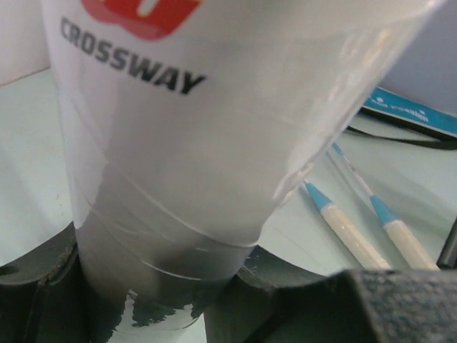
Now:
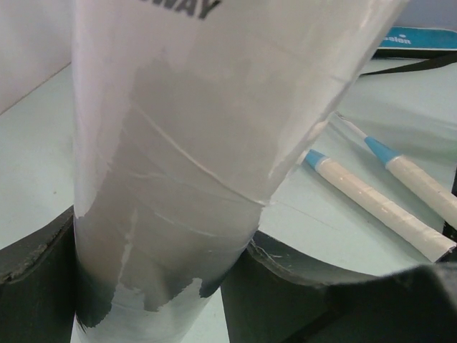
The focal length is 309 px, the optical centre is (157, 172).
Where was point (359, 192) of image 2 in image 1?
[357, 243]
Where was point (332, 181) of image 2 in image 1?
[333, 227]
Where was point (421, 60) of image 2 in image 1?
[434, 140]
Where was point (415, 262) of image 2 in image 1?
hidden
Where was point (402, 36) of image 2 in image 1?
[422, 113]
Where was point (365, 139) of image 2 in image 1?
[371, 197]
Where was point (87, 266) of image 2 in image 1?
on the gripper
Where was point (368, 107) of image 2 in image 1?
[379, 169]
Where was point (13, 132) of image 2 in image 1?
[39, 96]
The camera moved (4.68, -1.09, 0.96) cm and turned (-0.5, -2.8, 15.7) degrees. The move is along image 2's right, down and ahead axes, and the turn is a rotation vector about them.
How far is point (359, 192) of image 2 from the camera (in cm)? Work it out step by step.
In image 1: (357, 243)
Lens distortion: small
Without the rotation = (357, 243) rotated by (0.5, 2.8, -15.7) degrees = (391, 182)
Parallax in x = 391 - 359 = 32 px
Pixels from centre = 391 - 157 = 234 px
Depth = (focal length * move right - pixels from centre * move ahead) / parallax = (309 * 4.68 - 234 * 0.96) / 32 = (1446.12 - 224.64) / 32 = 1221.48 / 32 = 38.2 cm
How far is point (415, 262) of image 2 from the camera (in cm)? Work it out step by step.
In image 1: hidden, so can't triangulate
Estimated depth ~ 33.3 cm
